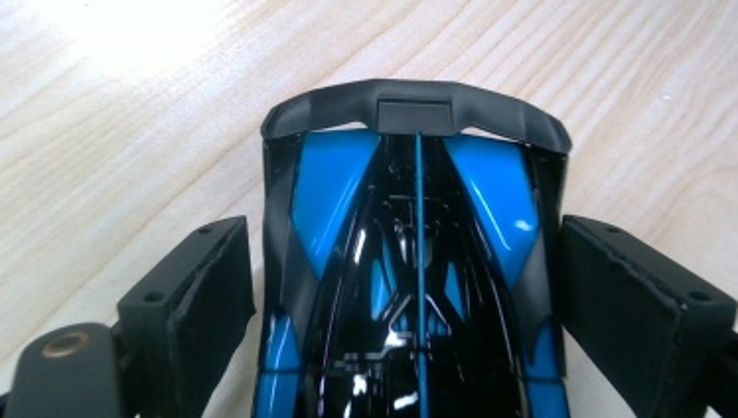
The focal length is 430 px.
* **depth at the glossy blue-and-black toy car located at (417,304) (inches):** 3
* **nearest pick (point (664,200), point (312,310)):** point (312,310)
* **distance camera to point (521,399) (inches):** 3
